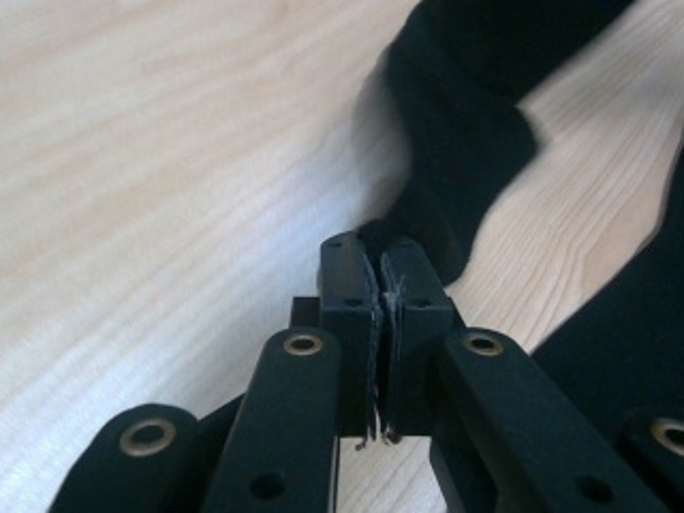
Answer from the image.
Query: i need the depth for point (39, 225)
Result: About 6.9 in.
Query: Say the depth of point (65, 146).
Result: Roughly 7.7 in from the viewpoint.
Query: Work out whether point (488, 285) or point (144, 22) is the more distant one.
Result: I'd go with point (144, 22).
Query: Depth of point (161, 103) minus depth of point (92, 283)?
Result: About 2.1 in further away.
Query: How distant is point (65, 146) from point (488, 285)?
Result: It's about 7.4 in.
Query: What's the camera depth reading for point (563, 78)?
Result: Somewhere near 10.4 in.
